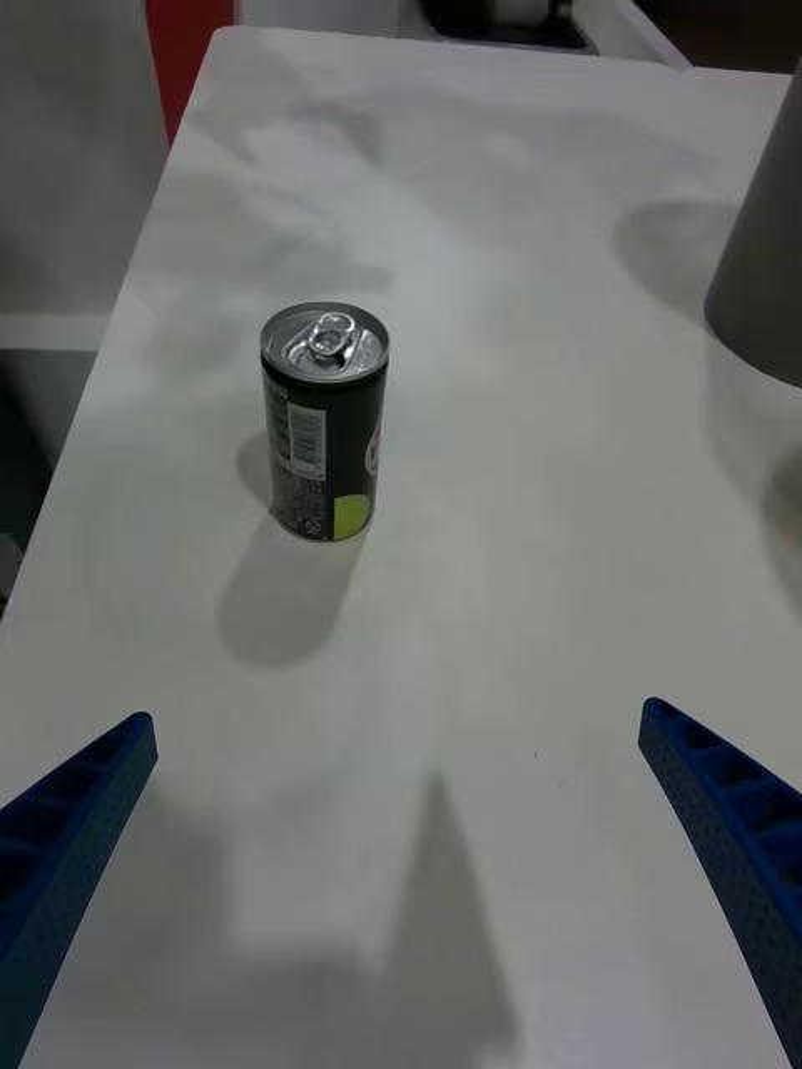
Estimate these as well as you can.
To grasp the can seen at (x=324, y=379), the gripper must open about 4.7 cm.
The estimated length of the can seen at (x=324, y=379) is 10.9 cm.
